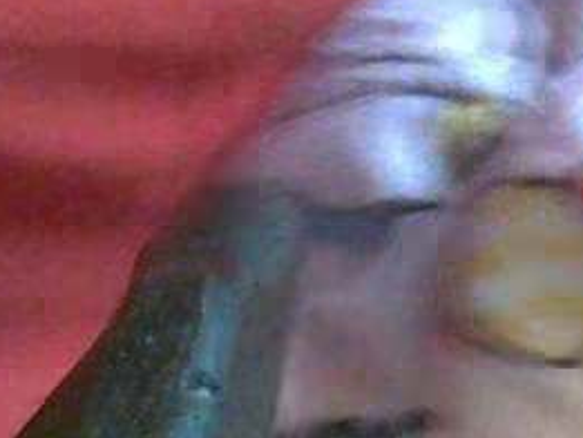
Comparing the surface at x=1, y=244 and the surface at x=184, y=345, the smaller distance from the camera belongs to the surface at x=184, y=345.
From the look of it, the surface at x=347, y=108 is 34.9 cm from the camera.
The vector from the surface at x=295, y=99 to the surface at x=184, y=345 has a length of 29.2 cm.
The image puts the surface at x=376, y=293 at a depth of 33.1 cm.
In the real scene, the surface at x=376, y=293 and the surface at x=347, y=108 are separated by 7.3 cm, point to point.
